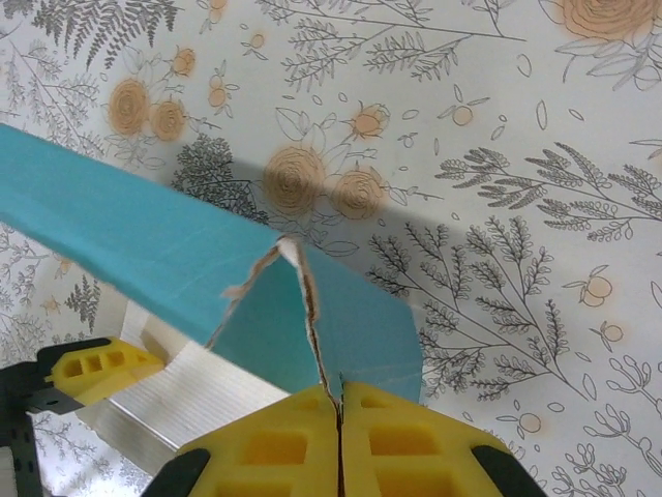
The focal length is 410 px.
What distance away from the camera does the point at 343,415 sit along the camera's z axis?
0.073 m

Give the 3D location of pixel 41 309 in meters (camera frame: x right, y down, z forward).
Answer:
(-0.243, 0.051, 0.333)

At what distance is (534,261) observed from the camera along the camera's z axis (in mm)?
184

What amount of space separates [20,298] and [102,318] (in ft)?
0.347

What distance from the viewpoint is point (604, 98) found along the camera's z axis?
17.1 cm

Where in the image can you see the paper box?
[156, 250]

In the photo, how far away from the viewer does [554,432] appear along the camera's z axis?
0.597 feet

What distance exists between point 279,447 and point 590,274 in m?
0.161

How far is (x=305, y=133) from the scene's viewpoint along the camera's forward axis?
0.230 meters

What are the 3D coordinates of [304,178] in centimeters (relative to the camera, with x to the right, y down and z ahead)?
(-1.7, -4.0, 23.1)

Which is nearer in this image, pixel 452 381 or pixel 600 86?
pixel 600 86

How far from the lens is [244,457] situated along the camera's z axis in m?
0.063

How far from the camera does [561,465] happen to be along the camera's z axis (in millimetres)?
181

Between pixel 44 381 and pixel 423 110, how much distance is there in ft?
0.842

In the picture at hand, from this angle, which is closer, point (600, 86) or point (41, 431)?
point (600, 86)

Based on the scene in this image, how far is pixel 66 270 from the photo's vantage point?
1.046 ft

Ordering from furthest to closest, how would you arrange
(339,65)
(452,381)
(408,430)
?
(339,65) → (452,381) → (408,430)

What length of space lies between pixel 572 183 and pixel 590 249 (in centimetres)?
3.0
